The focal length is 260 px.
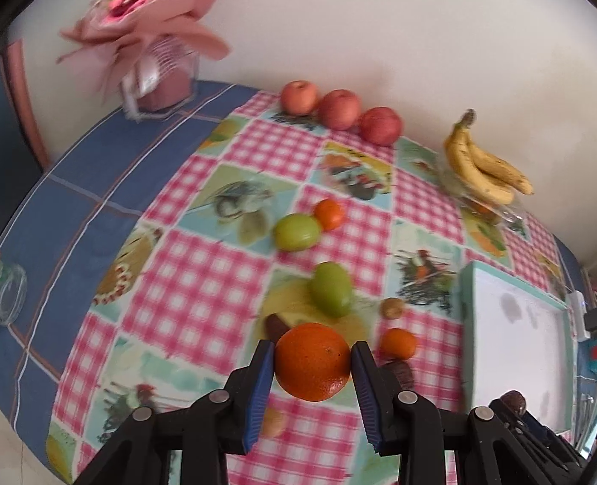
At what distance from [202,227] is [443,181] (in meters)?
0.36

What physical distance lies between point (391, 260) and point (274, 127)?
27.7cm

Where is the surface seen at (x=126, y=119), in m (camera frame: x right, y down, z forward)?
(-0.330, -0.251, 0.386)

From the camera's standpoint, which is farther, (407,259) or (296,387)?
(407,259)

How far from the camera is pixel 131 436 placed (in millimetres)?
45

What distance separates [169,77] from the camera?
1.114 ft

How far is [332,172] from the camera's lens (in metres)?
0.35

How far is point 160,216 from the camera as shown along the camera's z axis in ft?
0.91

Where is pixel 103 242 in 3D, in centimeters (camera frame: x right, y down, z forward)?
(-22.7, -0.8, 24.4)

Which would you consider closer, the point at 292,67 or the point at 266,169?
the point at 266,169

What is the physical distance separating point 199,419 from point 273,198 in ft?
0.91

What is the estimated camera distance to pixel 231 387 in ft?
0.25

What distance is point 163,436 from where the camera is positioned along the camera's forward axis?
2.05 inches

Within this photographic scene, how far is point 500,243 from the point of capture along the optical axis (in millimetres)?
355

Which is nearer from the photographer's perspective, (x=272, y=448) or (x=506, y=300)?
(x=272, y=448)

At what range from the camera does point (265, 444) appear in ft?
0.55

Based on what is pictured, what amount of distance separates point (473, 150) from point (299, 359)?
0.43 meters

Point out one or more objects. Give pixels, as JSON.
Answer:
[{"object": "clear box", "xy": [160, 68]}]
